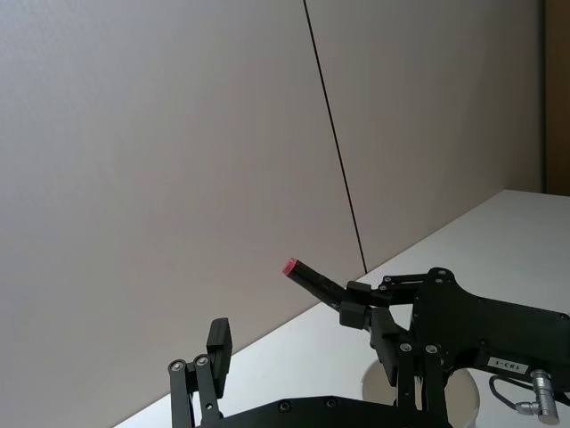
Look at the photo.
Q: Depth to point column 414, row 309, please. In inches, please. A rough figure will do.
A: Approximately 9 inches.
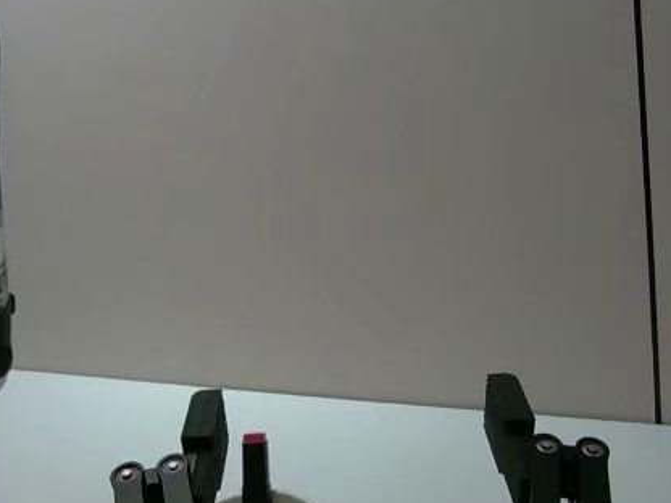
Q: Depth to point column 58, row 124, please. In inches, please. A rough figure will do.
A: Approximately 26 inches.
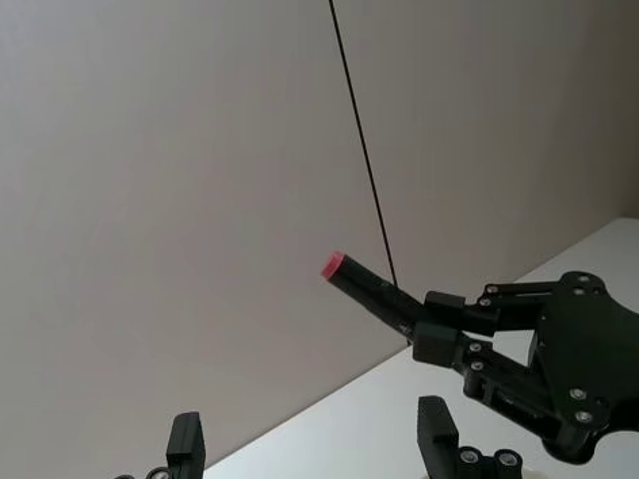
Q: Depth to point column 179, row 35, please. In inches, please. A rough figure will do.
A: Approximately 18 inches.
